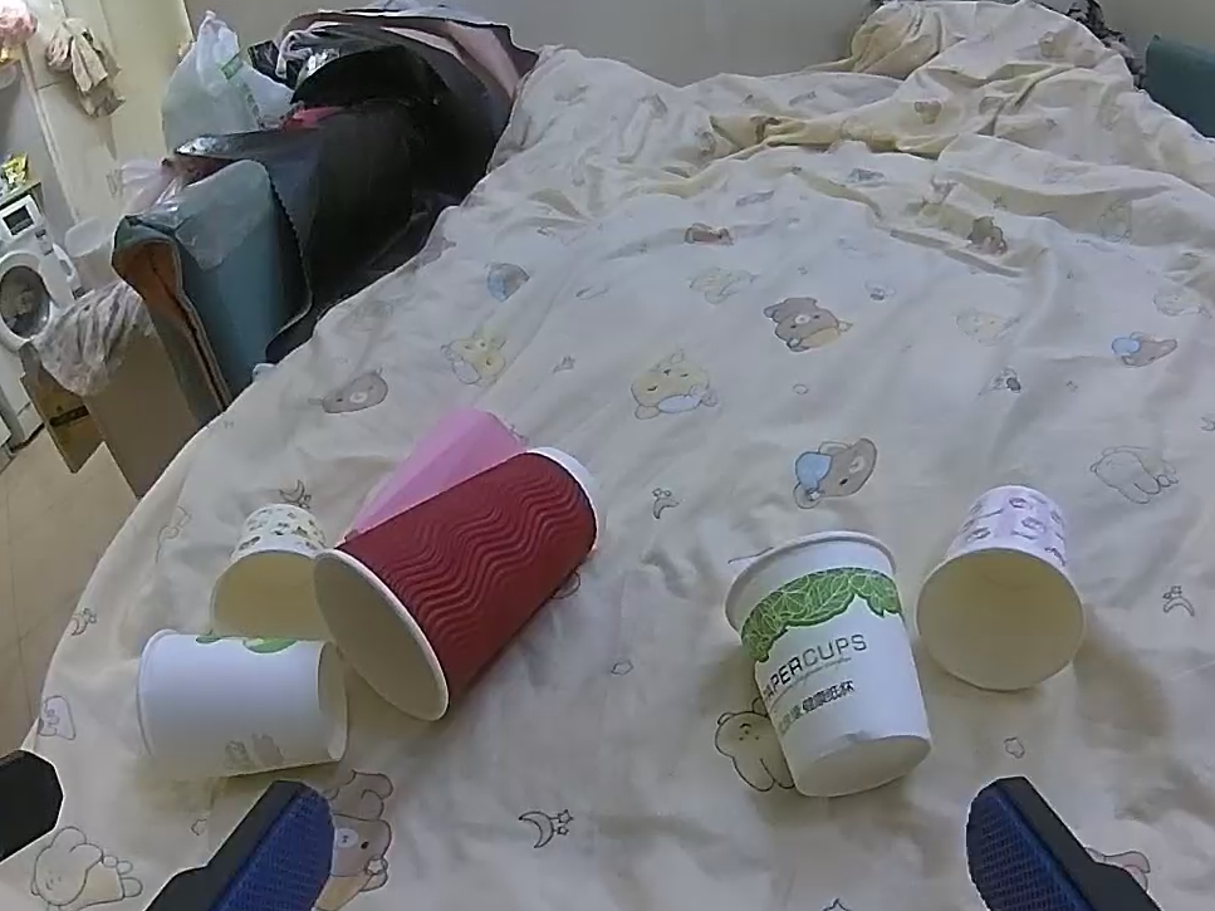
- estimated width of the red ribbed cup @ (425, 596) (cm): 7
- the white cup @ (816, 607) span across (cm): 6
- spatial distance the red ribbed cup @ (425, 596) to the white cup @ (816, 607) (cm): 15
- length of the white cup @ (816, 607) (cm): 10
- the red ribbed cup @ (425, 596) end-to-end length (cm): 14
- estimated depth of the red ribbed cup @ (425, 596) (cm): 30
